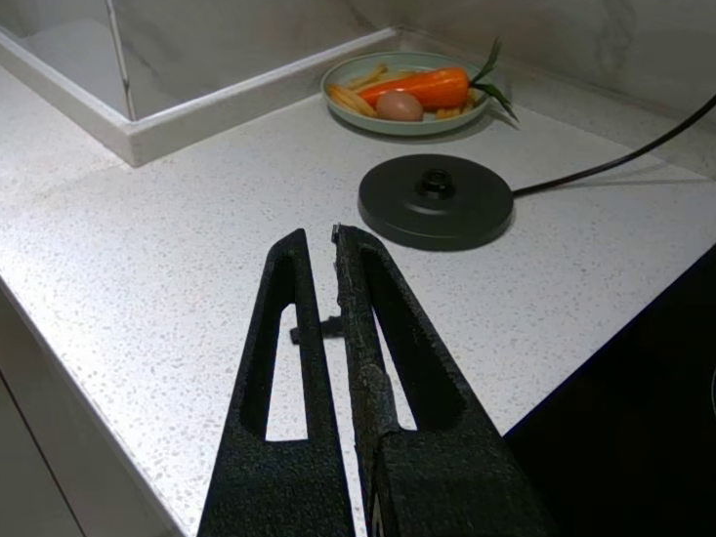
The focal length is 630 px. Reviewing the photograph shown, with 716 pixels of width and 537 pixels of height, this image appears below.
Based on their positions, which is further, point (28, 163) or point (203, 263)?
point (28, 163)

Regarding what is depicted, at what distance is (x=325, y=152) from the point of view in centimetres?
68.2

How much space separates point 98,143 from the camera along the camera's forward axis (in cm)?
68.8

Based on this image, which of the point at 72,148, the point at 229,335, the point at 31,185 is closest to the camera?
the point at 229,335

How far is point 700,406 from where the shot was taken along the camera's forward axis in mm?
436

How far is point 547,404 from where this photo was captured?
431 millimetres

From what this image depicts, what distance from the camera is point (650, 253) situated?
56.4 centimetres

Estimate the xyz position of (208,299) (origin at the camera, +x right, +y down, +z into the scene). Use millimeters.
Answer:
(-123, 25, 499)

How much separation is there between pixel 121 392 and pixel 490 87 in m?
0.521

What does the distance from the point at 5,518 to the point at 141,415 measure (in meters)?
0.573

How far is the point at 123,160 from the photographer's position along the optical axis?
25.94 inches

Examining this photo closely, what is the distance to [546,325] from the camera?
49.4 centimetres

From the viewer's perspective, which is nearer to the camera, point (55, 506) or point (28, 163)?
point (28, 163)

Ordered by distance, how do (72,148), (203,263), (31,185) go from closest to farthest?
(203,263) < (31,185) < (72,148)

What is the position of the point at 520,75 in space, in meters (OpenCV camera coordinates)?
(0.186, -0.227, 0.765)

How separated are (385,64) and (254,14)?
20.2 centimetres

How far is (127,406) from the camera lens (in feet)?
1.363

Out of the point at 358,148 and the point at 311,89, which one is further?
the point at 311,89

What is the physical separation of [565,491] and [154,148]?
507mm

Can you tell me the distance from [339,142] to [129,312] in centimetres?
32.3

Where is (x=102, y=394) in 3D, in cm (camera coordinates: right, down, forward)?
(-18.0, 8.9, 42.1)

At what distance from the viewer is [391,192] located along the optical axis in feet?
1.964

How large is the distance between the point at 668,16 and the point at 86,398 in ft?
2.052
